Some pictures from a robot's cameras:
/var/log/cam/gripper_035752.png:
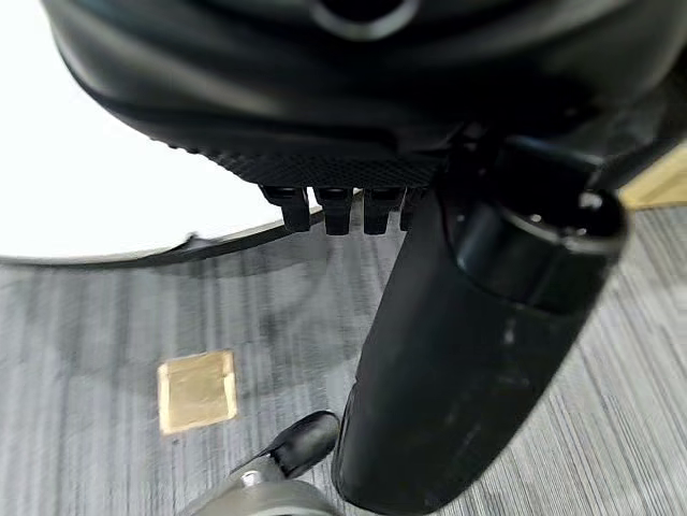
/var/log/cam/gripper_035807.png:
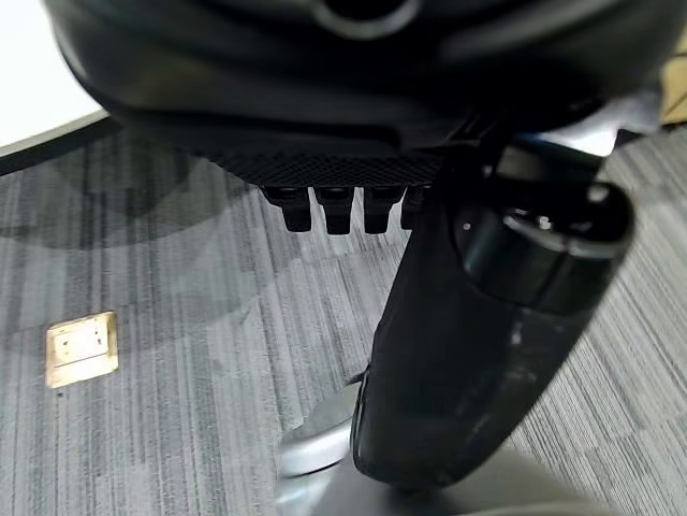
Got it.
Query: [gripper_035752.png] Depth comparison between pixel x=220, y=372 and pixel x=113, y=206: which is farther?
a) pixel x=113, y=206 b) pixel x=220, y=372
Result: b
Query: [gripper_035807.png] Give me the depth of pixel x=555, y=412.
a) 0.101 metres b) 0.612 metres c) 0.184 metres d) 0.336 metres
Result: b
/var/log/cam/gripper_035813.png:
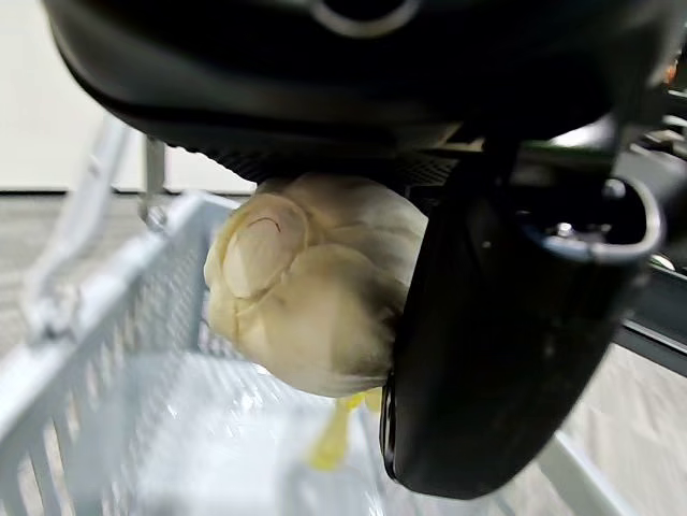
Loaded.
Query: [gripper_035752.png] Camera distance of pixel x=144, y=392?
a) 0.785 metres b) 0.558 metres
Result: b
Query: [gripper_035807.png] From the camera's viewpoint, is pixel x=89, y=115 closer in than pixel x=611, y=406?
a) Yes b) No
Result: a
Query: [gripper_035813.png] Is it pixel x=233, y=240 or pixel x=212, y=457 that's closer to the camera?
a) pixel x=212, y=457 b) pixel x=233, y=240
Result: b
